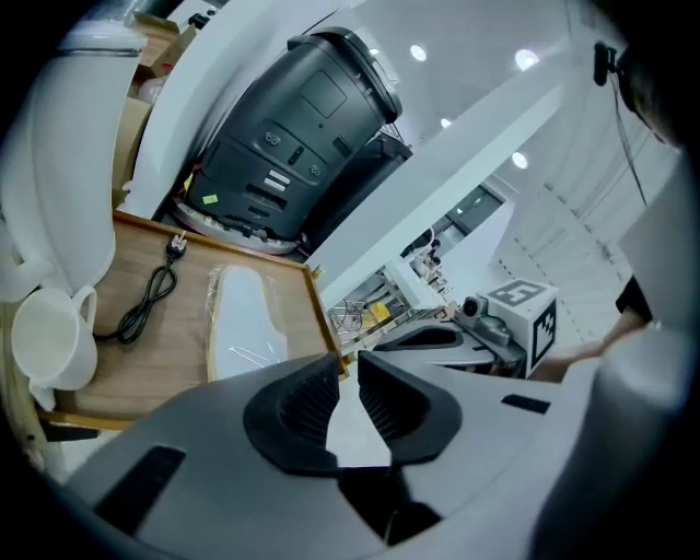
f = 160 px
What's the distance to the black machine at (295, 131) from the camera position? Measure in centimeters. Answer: 48.8 cm
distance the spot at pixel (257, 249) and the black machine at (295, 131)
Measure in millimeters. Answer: 572 mm
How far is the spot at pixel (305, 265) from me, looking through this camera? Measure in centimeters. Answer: 43.6 cm
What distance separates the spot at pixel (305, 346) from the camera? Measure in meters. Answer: 0.297 m
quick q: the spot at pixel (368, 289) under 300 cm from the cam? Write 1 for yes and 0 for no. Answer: 1
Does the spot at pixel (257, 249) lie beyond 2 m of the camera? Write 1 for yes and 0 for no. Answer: 0
